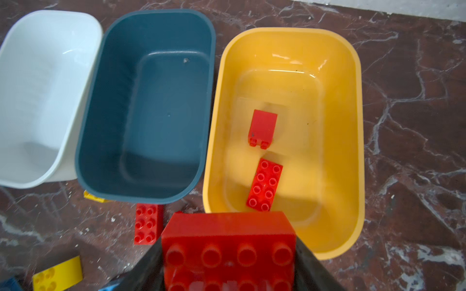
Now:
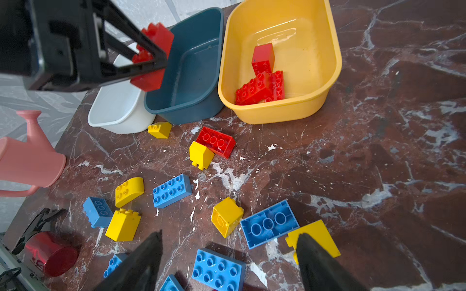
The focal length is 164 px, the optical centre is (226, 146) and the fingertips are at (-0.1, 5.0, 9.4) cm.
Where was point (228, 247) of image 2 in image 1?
out of view
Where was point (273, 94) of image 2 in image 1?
[265, 205]
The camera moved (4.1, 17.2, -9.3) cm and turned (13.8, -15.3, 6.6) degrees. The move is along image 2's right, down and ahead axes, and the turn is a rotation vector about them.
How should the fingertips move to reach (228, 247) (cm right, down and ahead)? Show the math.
Same point in image 1: out of view, so can't triangulate
Depth by eye: about 22.7 cm
Right of the camera: about 0.3 cm
Down from the camera: about 13.1 cm
Offset = (right, down, depth) - fingertips = (0.3, 13.1, 22.7) - (-0.1, 5.0, 9.4) = (0.4, 8.1, 13.3) cm
If I closed now, would that point be between the fingertips? no
